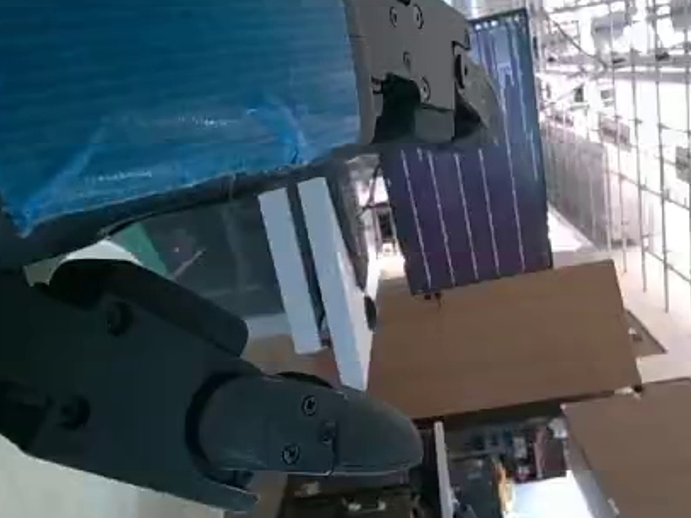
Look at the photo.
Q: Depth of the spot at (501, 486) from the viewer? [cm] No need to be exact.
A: Maybe 296 centimetres.
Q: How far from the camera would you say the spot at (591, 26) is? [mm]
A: Approximately 4677 millimetres.
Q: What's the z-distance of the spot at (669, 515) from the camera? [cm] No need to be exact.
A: It's roughly 237 centimetres from the lens.
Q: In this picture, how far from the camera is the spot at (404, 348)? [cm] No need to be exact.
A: 377 centimetres from the camera.
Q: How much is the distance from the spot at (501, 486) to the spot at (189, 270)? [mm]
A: Approximately 1926 millimetres.
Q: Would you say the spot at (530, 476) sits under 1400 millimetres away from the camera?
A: Nope.
